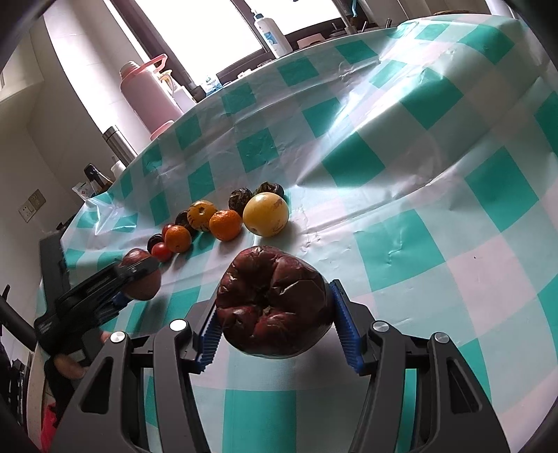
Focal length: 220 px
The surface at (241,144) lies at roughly 12.4 in from the camera.
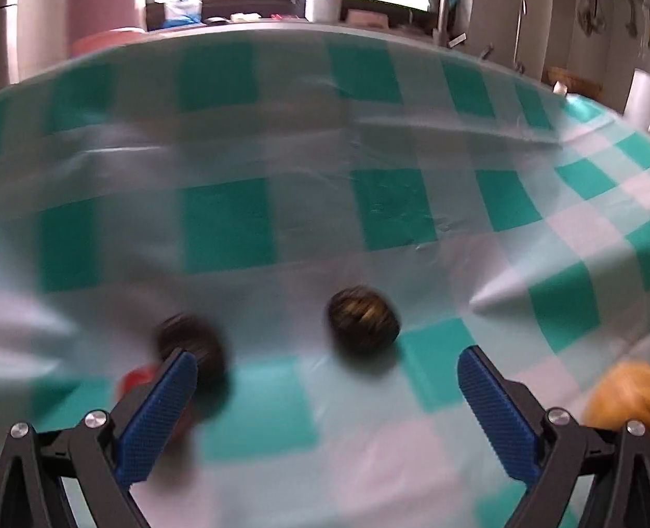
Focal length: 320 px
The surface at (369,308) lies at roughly 6.8 in from the camera.
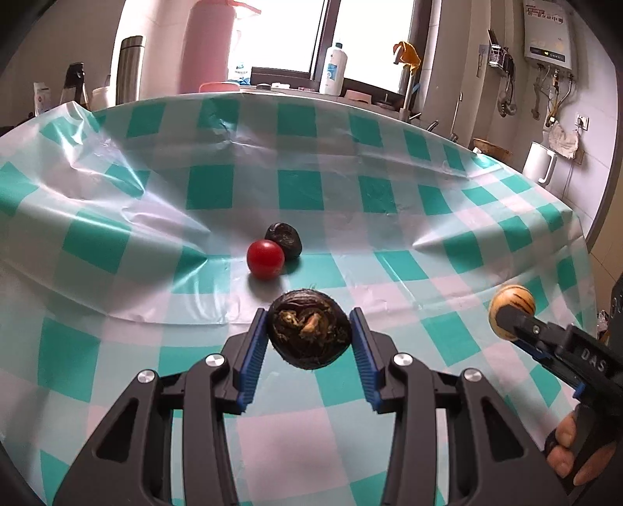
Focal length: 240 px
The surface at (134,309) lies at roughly 6.2 in from the camera.
